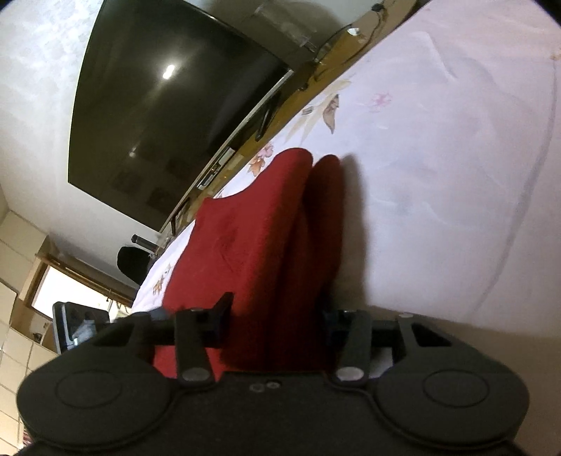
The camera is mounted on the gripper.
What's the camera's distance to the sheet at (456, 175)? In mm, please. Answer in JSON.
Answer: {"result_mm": 112}
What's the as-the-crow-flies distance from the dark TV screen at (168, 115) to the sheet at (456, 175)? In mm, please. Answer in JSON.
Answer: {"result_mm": 967}
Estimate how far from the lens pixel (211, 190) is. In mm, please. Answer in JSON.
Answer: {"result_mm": 1070}
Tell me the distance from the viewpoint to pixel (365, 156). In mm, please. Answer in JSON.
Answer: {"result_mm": 185}
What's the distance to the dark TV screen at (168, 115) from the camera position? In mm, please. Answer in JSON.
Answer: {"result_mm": 825}
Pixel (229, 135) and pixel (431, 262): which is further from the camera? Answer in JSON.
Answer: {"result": "pixel (229, 135)"}
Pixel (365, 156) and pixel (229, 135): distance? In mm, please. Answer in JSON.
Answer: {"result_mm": 823}
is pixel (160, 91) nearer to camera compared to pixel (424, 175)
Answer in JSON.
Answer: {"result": false}
